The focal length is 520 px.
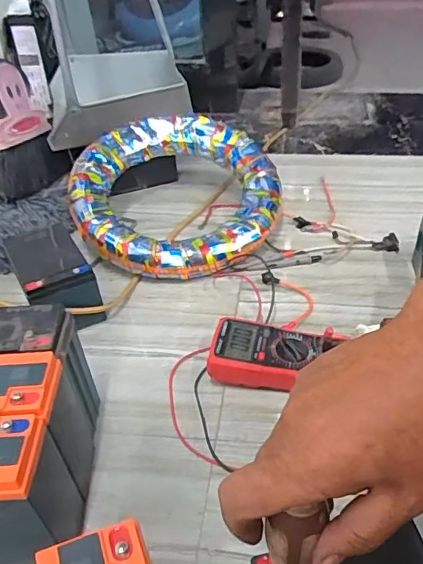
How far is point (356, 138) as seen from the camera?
135.7cm

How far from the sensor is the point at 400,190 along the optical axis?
3.716ft

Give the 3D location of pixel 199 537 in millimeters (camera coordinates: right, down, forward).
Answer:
(-14, 285, 540)

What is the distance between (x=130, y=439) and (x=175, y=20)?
1985mm

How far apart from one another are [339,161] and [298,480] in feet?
3.689

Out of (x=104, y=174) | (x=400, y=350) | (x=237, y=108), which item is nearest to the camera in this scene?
(x=400, y=350)

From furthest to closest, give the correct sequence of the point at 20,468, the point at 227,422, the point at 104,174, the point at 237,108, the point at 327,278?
the point at 237,108, the point at 104,174, the point at 327,278, the point at 227,422, the point at 20,468

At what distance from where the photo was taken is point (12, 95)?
44.05 inches

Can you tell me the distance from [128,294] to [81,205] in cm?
18.7

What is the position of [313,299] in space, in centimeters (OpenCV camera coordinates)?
(17.1, 3.1, 86.0)

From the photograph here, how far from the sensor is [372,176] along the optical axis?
1185 millimetres

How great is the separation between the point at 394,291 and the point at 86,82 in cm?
94.8

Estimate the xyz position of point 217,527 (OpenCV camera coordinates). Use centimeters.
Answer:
(0.6, 27.7, 54.8)

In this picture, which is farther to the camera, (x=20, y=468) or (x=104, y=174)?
(x=104, y=174)

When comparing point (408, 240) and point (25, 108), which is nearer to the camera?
point (408, 240)

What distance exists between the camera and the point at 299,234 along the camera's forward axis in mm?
1015

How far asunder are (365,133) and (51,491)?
1.156 meters

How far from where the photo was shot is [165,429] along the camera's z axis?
668mm

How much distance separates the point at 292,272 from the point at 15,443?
590mm

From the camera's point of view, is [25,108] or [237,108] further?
[237,108]

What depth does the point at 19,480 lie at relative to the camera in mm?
426

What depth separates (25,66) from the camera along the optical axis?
4.650 feet

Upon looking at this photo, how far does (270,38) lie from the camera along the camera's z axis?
2656mm
